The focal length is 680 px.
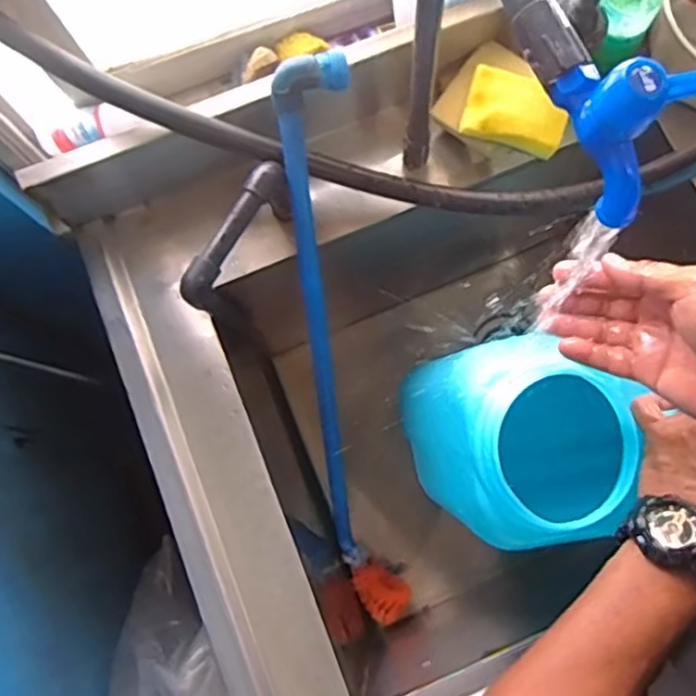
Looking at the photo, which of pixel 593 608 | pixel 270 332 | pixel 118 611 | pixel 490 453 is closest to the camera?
pixel 593 608

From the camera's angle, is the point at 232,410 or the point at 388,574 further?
the point at 388,574

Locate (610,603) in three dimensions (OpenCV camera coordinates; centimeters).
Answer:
(16.5, 15.9, 41.9)

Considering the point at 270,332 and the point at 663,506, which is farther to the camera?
the point at 270,332

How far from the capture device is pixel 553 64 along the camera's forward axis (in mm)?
327

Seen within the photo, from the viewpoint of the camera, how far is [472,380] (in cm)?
53.0

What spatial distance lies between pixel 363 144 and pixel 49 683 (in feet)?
1.999

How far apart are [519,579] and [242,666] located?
17.24 inches

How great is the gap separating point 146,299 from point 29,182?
15.2 centimetres

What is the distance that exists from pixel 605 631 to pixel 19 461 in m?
0.613

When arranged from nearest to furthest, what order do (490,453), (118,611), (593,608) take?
(593,608)
(490,453)
(118,611)

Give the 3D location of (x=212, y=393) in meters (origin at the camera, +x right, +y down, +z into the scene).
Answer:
(-0.129, 0.043, 0.664)

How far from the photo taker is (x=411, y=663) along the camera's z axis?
907 mm

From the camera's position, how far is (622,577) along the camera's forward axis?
43.3cm

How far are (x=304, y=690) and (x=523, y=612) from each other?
40.6cm

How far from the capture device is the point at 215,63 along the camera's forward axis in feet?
2.381

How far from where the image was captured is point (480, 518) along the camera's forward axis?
0.536 metres

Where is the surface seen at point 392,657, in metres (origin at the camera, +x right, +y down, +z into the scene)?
(0.061, 0.405, 0.903)

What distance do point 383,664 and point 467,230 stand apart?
0.603 meters

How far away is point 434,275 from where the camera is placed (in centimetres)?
100.4

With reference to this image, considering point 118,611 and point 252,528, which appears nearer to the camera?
point 252,528

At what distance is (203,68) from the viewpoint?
72.3 centimetres

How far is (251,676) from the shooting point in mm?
607
